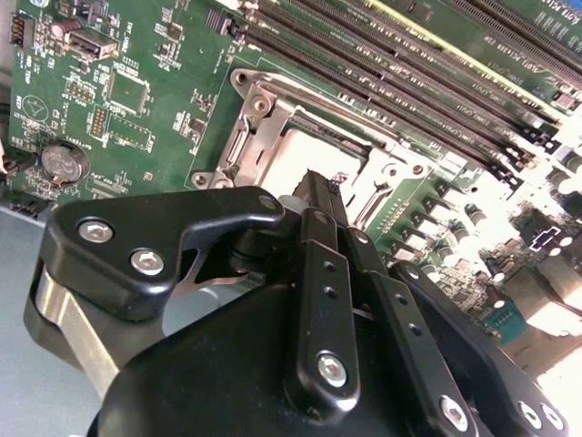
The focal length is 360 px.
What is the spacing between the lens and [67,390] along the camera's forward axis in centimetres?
14.5

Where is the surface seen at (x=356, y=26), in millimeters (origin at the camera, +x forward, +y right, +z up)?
(143, 26, 76)

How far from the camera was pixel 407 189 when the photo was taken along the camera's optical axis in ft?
0.602

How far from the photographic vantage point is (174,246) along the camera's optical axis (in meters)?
0.078

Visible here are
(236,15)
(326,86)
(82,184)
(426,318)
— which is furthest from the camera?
(82,184)

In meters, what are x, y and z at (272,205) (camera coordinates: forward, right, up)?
(0.115, -0.006, 0.004)

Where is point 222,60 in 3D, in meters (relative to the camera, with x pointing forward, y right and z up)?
(0.156, -0.029, 0.068)

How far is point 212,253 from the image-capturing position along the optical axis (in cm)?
10.7

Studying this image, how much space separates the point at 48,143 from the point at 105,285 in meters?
0.154

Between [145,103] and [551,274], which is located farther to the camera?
[551,274]

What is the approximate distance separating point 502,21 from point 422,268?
0.412 feet

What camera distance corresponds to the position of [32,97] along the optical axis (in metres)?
0.170

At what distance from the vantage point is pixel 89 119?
0.173 m

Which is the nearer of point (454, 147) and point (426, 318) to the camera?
point (426, 318)

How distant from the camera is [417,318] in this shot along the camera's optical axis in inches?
3.43

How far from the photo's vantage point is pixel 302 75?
15.6cm

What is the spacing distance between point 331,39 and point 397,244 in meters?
0.110

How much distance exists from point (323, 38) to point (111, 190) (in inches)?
5.27

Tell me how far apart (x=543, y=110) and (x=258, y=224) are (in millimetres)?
137

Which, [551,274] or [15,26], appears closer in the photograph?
[15,26]

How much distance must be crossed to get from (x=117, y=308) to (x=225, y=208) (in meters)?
0.041

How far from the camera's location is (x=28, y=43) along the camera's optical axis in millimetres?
156

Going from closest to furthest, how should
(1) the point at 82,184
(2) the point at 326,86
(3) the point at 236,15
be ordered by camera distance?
(3) the point at 236,15, (2) the point at 326,86, (1) the point at 82,184
